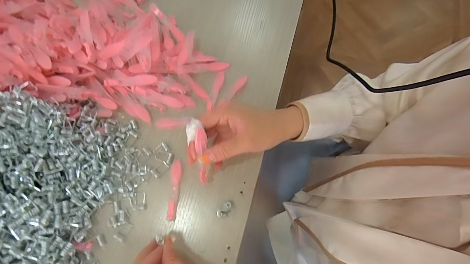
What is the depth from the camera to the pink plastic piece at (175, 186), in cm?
30.8
